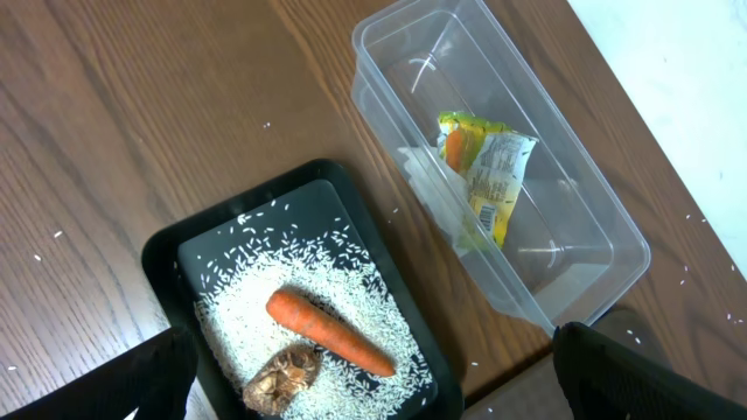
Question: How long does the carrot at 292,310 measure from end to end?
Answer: 131 millimeters, roughly.

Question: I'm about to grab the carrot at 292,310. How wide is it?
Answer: I'd say 24 millimeters.

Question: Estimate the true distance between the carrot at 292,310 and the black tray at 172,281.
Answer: Straight line: 111 millimeters.

